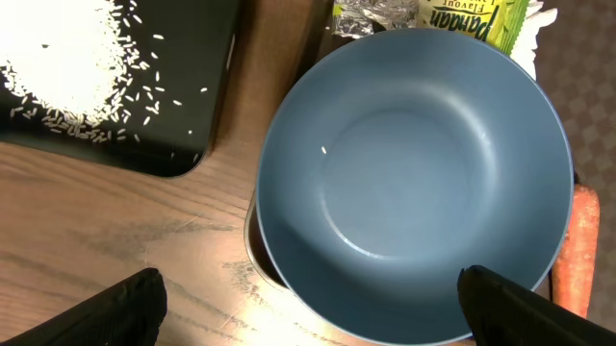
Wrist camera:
Input: closest to fingertips? the carrot / the large dark blue round dish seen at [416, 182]
Output: large dark blue round dish
